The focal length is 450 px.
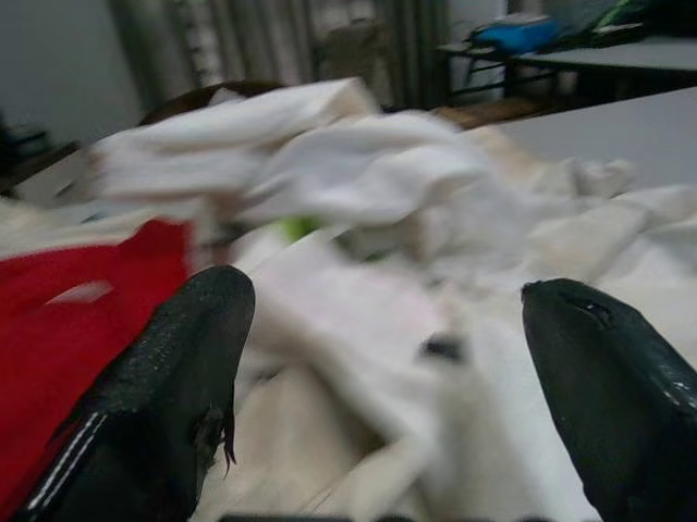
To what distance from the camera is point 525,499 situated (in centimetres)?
12.5

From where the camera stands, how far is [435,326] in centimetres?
18.1

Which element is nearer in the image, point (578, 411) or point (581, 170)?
point (578, 411)

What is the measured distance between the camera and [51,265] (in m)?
0.246

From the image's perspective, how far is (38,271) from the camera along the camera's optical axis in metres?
0.240

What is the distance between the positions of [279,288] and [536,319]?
0.111 meters

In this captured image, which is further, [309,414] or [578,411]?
[309,414]

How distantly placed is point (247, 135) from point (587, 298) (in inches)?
8.20

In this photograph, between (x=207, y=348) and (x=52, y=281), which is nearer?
(x=207, y=348)

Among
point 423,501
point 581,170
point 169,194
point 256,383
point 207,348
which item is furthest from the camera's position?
point 581,170

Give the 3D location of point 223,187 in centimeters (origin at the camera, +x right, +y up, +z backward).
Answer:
(-6.9, 4.0, -23.7)

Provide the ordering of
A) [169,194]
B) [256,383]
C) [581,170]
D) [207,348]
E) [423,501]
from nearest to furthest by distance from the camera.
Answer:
[207,348] < [423,501] < [256,383] < [169,194] < [581,170]

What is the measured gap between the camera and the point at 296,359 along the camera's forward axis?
0.524ft

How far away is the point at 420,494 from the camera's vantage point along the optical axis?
0.125 metres

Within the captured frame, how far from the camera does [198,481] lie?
7.3 cm

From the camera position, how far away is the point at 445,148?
0.258 m

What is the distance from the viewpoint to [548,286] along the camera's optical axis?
0.300 feet

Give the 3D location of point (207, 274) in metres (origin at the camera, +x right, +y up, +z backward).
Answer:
(-0.030, -0.003, -0.092)

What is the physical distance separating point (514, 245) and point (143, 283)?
0.210 metres

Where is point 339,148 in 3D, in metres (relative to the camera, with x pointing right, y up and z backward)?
(-0.008, 0.066, -0.257)

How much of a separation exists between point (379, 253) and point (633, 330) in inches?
7.45

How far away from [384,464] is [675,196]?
31.8 centimetres

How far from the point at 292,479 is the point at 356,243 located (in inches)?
5.51
